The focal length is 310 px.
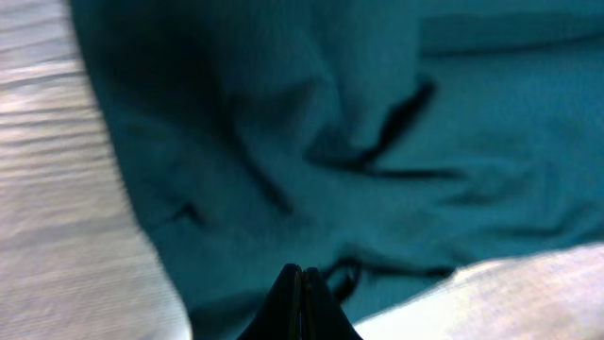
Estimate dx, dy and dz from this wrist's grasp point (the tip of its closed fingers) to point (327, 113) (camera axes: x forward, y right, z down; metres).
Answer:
(0.054, 0.012, -0.061)

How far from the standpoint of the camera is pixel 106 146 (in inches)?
5.37

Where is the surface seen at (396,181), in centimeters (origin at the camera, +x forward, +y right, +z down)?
(17.4, 5.3, 0.6)

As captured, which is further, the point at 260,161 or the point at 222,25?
the point at 260,161

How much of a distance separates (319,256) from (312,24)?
129 millimetres

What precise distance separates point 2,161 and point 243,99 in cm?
10.7

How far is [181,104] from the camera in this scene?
137mm

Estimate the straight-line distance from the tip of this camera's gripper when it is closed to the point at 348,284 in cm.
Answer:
12.4

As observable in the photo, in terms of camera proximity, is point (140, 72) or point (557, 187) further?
point (557, 187)

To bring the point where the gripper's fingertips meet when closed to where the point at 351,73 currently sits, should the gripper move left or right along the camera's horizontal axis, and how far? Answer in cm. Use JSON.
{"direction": "right", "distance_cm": 2.3}

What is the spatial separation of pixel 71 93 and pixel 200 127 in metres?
0.052

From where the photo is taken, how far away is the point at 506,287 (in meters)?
0.244

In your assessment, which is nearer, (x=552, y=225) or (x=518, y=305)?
(x=552, y=225)

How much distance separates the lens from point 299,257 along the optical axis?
0.608ft

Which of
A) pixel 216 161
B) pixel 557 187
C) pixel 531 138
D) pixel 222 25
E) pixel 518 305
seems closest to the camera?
pixel 222 25

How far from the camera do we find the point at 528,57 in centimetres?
15.9

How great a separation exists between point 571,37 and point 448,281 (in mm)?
169

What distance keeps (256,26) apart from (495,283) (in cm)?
25.3

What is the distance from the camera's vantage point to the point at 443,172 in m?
0.180

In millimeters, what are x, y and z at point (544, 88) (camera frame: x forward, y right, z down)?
(166, 131, -45)

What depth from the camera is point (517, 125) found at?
17.4cm

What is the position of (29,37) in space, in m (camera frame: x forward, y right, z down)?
(0.114, -0.102, -0.050)

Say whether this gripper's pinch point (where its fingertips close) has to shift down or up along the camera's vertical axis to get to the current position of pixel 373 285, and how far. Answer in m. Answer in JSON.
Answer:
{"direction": "down", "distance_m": 0.045}

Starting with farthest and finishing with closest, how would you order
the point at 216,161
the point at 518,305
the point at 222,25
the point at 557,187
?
the point at 518,305
the point at 557,187
the point at 216,161
the point at 222,25

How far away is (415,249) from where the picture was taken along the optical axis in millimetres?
203

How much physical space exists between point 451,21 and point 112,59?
15.0 centimetres

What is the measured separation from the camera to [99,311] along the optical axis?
0.584ft
